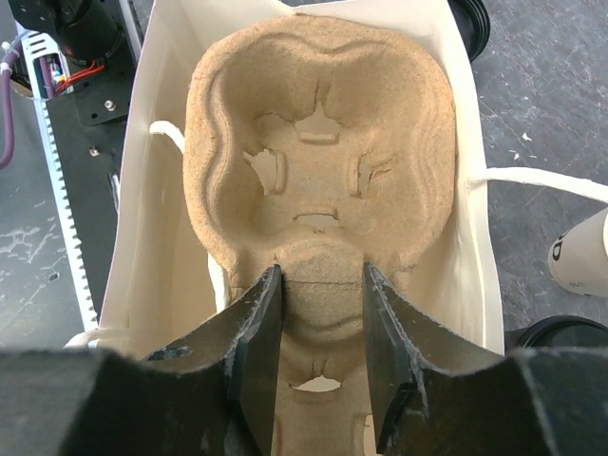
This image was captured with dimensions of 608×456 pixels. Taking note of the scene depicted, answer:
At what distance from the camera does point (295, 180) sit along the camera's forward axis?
19.5cm

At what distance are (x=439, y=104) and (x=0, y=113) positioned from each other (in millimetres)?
499

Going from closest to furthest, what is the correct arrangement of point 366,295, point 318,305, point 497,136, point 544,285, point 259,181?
point 366,295, point 318,305, point 259,181, point 544,285, point 497,136

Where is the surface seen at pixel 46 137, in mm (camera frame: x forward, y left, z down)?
(455, 276, -98)

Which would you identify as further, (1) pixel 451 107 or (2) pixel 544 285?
(2) pixel 544 285

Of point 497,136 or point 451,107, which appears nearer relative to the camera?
point 451,107

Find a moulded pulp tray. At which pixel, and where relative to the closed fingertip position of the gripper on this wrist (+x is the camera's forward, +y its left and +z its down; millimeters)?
(326, 123), offset (42, -3, -66)

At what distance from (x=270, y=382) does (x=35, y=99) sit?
1.625 feet

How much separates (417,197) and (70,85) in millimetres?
445

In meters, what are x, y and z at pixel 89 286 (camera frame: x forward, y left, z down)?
(0.413, 0.209, 0.057)

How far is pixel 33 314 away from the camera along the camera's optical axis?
0.410 meters

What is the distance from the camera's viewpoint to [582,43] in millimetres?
441

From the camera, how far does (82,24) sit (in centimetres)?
40.7

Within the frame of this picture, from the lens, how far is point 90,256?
0.420 metres

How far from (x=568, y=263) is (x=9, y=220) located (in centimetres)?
54.2

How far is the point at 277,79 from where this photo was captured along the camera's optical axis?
0.172 meters

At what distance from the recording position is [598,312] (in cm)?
37.6

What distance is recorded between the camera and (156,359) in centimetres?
7.2
